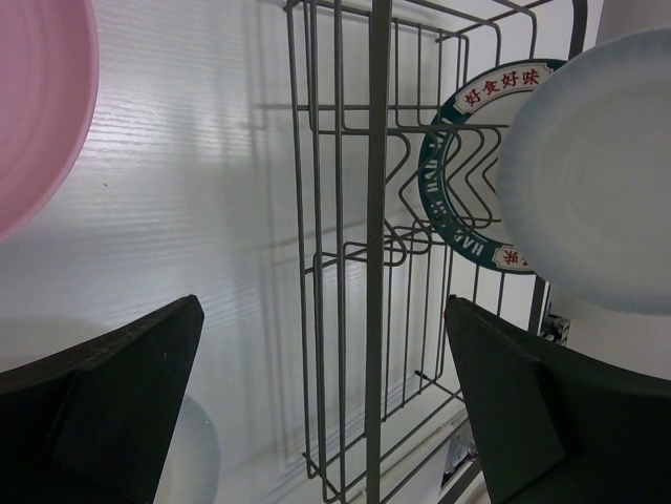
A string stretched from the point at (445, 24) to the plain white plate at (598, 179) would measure 19.9 cm.
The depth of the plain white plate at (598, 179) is 28.0 cm.
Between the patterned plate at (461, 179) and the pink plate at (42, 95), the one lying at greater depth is the patterned plate.
